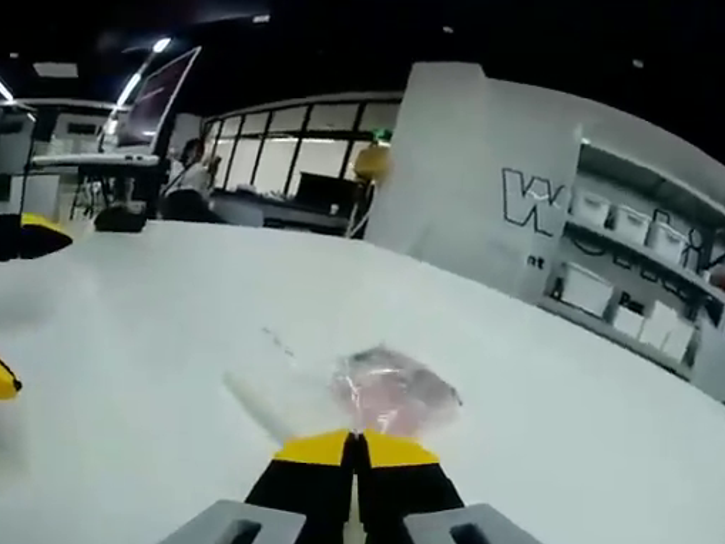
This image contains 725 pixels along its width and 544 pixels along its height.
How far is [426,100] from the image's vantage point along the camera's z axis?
2521mm

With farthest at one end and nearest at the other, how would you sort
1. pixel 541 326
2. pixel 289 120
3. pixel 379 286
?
pixel 289 120 → pixel 541 326 → pixel 379 286

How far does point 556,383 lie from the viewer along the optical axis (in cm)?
27.0

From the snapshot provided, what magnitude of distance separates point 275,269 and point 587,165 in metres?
2.441

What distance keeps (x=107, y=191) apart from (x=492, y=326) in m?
0.997

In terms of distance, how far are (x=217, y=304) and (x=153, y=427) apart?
6.30 inches

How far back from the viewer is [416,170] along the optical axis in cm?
263.8

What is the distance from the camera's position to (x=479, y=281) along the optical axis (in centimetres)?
246.0

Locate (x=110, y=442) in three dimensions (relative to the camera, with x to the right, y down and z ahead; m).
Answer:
(-0.107, 0.070, 0.078)

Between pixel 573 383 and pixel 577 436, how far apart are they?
0.437 feet

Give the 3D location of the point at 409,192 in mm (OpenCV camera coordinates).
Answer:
(433, -727, 2685)

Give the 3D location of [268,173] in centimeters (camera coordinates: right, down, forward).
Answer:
(-144.3, -156.7, 438.1)

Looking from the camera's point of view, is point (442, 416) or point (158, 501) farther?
point (442, 416)

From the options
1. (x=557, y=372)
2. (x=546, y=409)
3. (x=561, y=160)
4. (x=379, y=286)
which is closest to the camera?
(x=546, y=409)

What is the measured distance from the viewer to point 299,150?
13.508ft

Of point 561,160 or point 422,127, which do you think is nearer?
point 561,160

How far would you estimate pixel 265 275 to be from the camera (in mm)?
372

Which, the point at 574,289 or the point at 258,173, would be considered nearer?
the point at 574,289

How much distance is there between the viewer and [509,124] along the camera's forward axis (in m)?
2.228

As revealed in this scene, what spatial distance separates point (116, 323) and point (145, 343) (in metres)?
0.037

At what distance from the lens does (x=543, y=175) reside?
2136 mm

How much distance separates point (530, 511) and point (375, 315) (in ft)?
0.860

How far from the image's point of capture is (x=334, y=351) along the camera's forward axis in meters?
0.230
